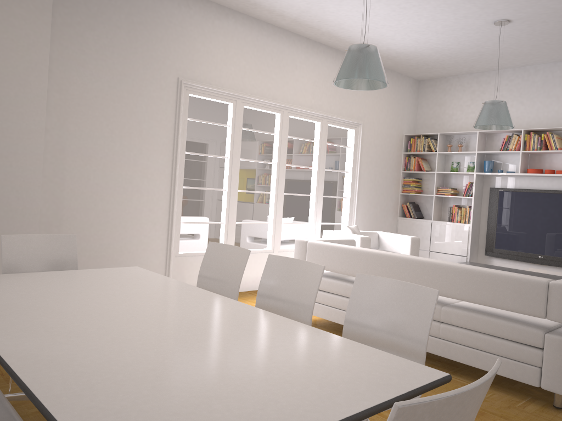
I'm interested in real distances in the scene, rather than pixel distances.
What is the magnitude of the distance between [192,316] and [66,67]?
342 cm

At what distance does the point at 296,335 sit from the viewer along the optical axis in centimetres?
207

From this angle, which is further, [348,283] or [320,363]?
[348,283]

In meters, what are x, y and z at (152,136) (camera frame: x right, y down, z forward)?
(-1.40, -0.70, 5.29)

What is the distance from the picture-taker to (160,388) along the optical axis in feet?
4.71

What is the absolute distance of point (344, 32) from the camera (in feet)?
21.2

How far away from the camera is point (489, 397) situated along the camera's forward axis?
338 centimetres

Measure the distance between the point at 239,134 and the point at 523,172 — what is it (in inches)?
168

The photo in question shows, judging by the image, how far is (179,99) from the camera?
17.9ft

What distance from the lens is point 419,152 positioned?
27.3 feet

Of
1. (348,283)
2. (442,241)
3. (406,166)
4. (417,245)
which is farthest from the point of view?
(406,166)

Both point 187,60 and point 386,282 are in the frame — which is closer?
point 386,282

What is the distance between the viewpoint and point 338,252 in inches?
181

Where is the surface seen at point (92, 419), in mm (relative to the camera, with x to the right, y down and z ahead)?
(-474, 552, 1224)

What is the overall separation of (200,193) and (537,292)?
3763 mm

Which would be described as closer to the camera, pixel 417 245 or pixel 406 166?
pixel 417 245

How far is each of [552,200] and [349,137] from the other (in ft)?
10.0

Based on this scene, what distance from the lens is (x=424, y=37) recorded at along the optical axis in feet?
21.1

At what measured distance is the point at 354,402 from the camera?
1.43m

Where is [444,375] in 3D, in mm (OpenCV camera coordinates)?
(576, 616, 1711)

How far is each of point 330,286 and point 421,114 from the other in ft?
16.9

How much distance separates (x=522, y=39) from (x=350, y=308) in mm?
5369

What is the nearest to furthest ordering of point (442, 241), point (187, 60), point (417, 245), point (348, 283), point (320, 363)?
1. point (320, 363)
2. point (348, 283)
3. point (187, 60)
4. point (417, 245)
5. point (442, 241)
